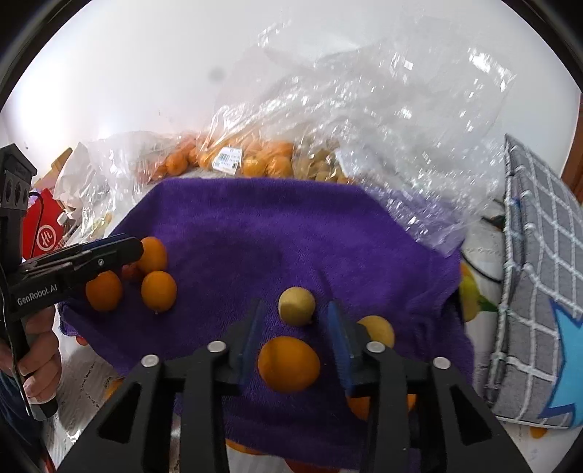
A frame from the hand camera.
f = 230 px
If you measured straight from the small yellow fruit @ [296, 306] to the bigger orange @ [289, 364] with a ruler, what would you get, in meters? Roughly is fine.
0.04 m.
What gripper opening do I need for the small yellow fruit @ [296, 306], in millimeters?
24 mm.
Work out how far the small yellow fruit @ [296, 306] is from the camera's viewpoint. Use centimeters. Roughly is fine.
14 cm.
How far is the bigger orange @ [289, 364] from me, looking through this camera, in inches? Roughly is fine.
4 in.
